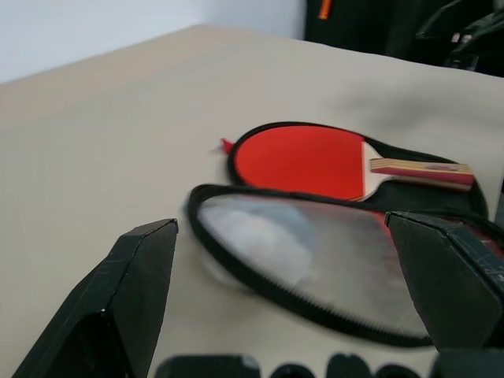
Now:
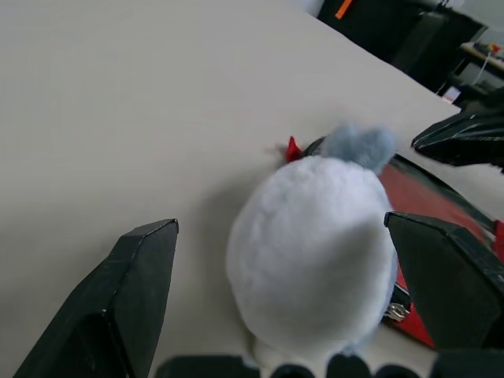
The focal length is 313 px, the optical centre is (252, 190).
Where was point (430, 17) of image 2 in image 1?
out of view
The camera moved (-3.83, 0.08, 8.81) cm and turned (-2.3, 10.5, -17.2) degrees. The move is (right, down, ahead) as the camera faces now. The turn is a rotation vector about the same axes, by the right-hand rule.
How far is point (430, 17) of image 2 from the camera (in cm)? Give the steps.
In image 1: out of view, so can't triangulate
Depth by eye ≈ 92.6 cm
